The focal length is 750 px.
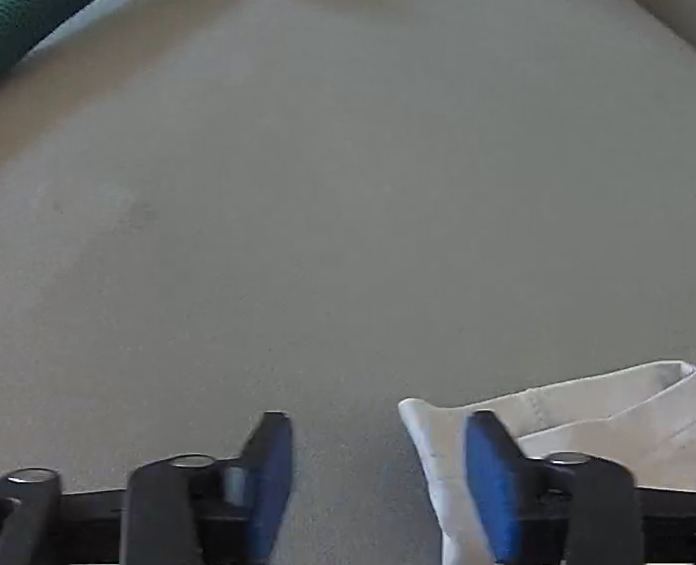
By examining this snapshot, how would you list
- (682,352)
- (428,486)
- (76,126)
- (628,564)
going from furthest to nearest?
1. (682,352)
2. (76,126)
3. (428,486)
4. (628,564)

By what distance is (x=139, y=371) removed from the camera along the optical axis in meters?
0.205

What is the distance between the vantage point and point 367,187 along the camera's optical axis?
0.291 meters

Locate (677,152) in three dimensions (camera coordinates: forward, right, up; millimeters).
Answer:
(393, 189, 74)

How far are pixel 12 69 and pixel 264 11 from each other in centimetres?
13.5

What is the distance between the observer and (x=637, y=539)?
78 millimetres

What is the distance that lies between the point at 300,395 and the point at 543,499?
0.414 feet

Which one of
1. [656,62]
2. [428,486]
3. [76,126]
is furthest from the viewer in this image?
[656,62]

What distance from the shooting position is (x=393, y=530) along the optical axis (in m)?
0.201

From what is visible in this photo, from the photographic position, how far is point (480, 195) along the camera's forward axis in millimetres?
311

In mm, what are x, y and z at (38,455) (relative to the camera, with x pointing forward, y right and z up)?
(181, -82, -46)

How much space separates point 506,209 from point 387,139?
0.059m

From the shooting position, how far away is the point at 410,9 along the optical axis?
39.5 cm

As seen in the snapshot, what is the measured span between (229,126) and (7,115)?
87mm

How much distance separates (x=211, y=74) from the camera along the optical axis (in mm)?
304

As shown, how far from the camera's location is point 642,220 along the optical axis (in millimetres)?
342

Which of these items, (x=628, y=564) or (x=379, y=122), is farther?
(x=379, y=122)

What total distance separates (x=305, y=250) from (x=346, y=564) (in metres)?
0.111

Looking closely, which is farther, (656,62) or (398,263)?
(656,62)

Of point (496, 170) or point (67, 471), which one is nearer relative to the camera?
point (67, 471)

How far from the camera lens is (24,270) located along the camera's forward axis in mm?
213

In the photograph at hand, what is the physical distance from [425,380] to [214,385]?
7.0 cm

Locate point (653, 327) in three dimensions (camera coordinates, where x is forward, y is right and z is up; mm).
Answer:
(298, 130, -20)
